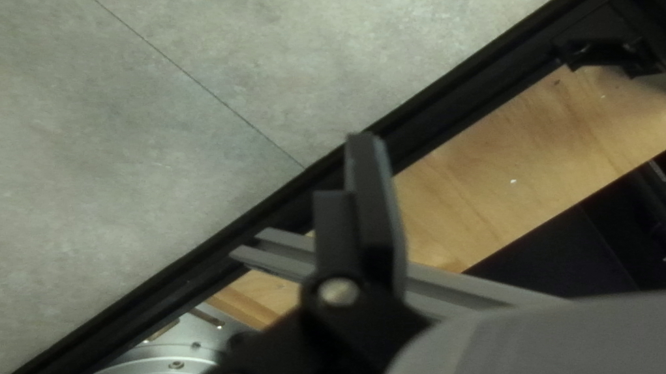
(1) Of the surface at (631, 104) and the surface at (233, 50), which sits deeper in the scene?
Solution: surface at (631, 104)
(2) Estimate the camera's range to the surface at (584, 358). I need it in centimeters. Just the number.
Solution: 7.8
(3) Is the surface at (413, 149) or the surface at (51, 10) the nearer one?
Solution: surface at (51, 10)
(4) Camera distance of the surface at (16, 50)? I need it in centimeters. Just the number.
Solution: 26.8
(5) Let me know the depth of the surface at (289, 214). I need it in centimeters. Just the number.
Solution: 34.4
(6) What is the distance between the surface at (413, 149) and the surface at (289, 214), measured point to point? I need it in centimeters. Just the number.
Solution: 6.9
